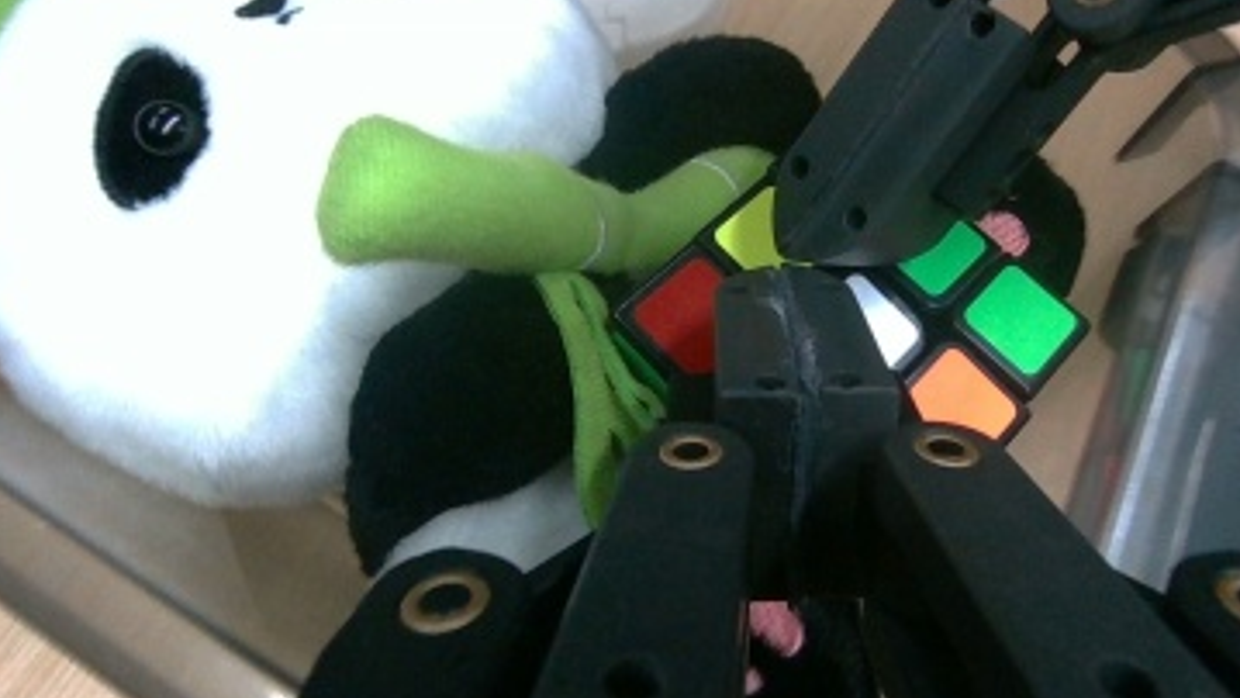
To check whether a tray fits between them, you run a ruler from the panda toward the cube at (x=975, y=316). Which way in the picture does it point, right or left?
right
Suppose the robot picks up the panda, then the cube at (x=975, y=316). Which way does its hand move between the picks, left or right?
right
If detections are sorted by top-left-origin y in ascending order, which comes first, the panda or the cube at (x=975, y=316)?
the panda
